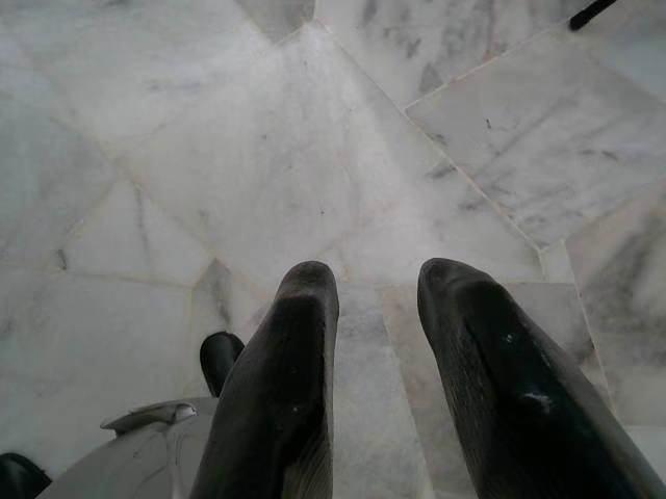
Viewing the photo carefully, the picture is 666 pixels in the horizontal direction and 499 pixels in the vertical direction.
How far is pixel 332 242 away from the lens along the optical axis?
26.64 inches

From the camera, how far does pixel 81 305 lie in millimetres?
634

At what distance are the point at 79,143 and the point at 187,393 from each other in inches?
16.80

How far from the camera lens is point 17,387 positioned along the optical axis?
0.614m

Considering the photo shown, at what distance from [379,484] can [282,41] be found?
732mm

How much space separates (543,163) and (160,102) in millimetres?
652

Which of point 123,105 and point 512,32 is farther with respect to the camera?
point 512,32

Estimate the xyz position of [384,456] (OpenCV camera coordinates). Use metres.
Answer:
(0.076, 0.324, 0.642)

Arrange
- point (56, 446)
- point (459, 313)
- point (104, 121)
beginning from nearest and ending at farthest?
point (459, 313) → point (56, 446) → point (104, 121)

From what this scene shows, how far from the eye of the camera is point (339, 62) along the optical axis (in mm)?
714

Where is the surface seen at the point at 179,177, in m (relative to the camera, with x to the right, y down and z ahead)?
(-0.248, -0.109, 0.670)

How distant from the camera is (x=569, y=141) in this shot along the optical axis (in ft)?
2.418

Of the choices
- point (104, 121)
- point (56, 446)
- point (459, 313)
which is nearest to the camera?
point (459, 313)

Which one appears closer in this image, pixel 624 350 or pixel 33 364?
pixel 33 364

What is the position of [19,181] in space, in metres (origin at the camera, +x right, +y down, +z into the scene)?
(-0.490, -0.100, 0.650)

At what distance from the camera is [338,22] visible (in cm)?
72.2

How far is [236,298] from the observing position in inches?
25.69

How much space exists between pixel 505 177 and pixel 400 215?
0.644ft

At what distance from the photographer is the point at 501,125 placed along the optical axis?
72.6cm

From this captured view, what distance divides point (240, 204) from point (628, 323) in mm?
669

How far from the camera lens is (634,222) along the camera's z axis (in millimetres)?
723

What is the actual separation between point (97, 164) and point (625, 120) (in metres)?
0.916

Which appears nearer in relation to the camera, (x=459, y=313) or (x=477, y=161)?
(x=459, y=313)
